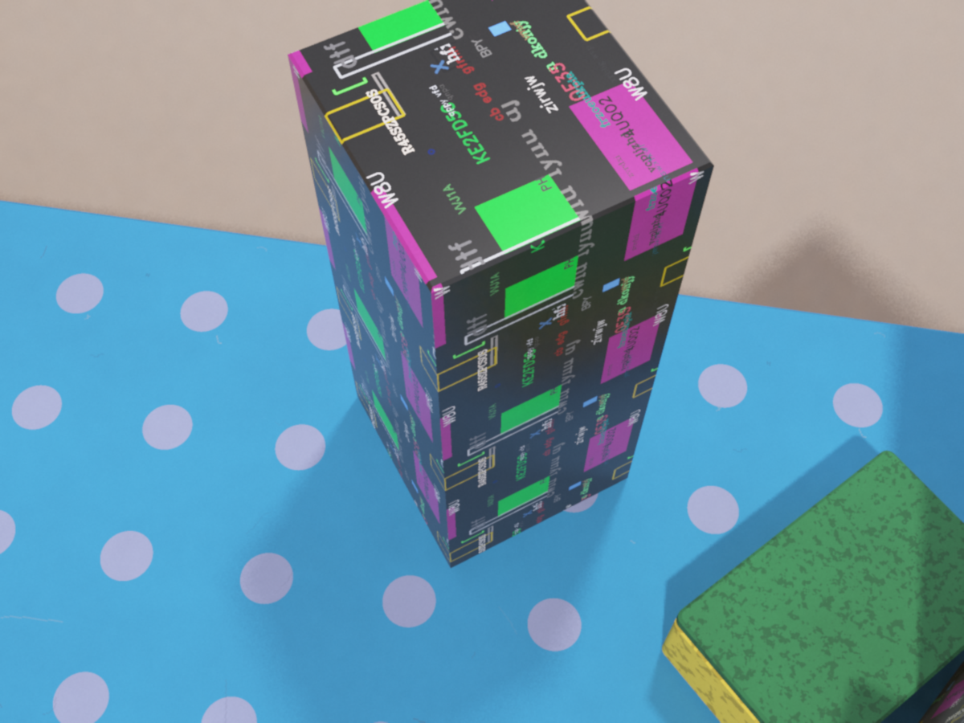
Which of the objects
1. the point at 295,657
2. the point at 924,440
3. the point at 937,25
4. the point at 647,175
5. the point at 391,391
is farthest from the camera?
the point at 937,25

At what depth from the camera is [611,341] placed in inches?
12.61

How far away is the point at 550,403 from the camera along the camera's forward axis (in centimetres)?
33.5

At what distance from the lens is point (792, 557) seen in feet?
1.223

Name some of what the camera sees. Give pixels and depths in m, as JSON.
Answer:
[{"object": "box", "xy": [499, 249], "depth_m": 0.257}]

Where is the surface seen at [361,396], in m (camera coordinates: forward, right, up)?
(0.433, -0.044, -0.013)

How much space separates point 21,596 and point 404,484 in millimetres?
135

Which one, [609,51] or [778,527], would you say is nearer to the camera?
[609,51]

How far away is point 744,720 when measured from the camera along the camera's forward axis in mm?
365

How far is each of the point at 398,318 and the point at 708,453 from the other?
0.174 meters

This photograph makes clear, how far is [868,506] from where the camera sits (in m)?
0.381

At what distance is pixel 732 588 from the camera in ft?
1.208

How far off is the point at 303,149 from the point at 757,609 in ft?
2.258

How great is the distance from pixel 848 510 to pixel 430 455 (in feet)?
0.449

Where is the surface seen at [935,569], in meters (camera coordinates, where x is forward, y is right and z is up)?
(0.371, 0.140, -0.064)

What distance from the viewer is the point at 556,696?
39.2 cm

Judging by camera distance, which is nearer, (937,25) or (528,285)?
(528,285)

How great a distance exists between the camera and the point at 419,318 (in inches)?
10.82
